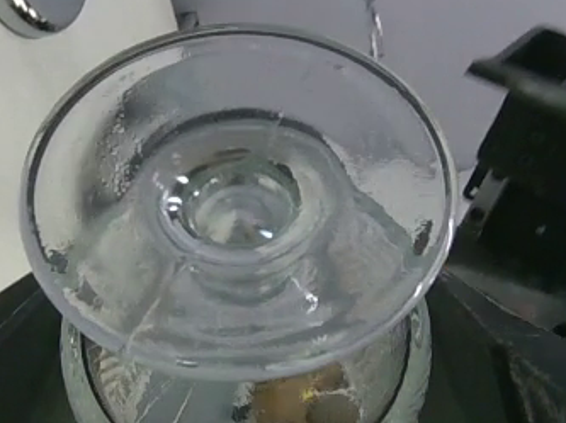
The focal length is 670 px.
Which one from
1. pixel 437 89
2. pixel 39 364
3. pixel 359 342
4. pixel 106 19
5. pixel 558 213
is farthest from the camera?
pixel 437 89

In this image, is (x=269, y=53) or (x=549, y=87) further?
(x=549, y=87)

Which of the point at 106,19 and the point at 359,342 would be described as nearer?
the point at 359,342

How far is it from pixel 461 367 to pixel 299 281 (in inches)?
1.56

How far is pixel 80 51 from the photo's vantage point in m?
0.530

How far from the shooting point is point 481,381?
0.100 meters

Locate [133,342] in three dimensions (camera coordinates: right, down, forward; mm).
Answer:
(-18, 16, 79)

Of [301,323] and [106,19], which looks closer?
[301,323]

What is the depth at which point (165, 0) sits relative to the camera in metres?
0.734

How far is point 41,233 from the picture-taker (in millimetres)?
82

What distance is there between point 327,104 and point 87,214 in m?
0.037

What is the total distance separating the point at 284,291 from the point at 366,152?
0.92 inches

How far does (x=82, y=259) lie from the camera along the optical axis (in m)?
0.082

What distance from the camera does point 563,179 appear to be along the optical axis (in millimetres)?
267

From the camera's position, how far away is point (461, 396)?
0.361 feet

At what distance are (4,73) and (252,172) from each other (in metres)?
0.383

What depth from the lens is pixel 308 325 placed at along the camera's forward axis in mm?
82

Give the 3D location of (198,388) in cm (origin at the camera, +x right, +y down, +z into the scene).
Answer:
(-1.2, 2.6, 9.6)

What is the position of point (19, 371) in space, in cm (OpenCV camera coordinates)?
(-4.1, 2.5, 10.2)

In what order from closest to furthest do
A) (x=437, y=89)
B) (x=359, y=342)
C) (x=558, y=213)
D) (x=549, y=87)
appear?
1. (x=359, y=342)
2. (x=549, y=87)
3. (x=558, y=213)
4. (x=437, y=89)

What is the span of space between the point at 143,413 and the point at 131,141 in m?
0.040

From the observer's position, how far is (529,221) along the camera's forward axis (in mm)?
280
